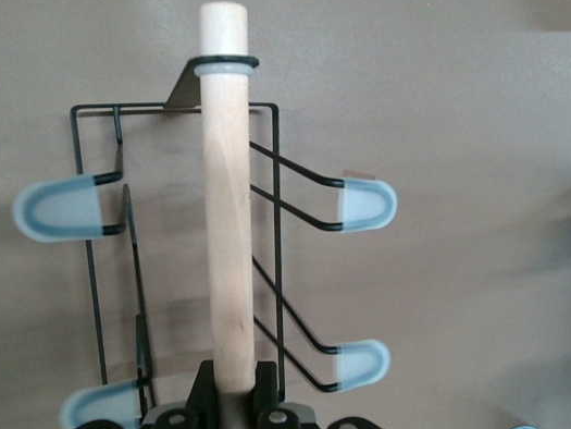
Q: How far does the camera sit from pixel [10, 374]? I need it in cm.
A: 29.1 centimeters from the camera.
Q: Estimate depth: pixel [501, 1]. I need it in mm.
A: Roughly 360 millimeters from the viewpoint.
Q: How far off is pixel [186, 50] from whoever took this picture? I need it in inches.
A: It's 11.5 inches away.
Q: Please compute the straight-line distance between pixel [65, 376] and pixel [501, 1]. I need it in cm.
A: My estimate is 45.8 centimeters.
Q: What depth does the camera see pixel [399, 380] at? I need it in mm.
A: Depth: 399 millimeters.
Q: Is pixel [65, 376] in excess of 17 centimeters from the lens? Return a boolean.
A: True
